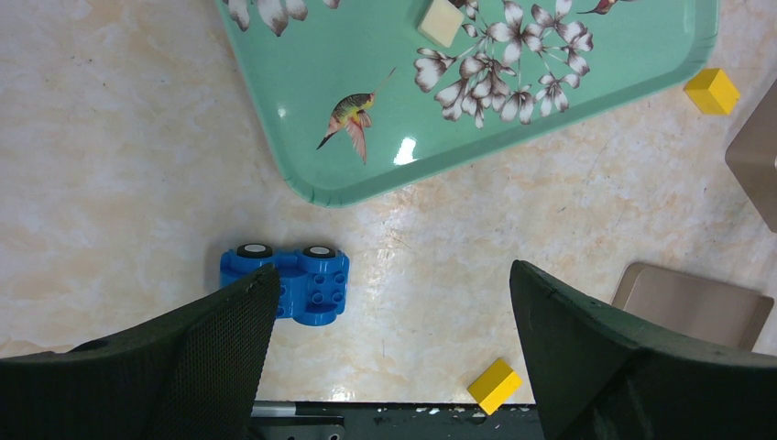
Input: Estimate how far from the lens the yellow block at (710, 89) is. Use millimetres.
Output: 401 millimetres
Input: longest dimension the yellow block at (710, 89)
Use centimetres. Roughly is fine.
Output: 5 centimetres
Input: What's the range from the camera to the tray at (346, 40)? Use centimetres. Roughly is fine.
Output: 28 centimetres
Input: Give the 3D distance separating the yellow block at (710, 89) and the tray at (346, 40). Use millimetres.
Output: 377 millimetres
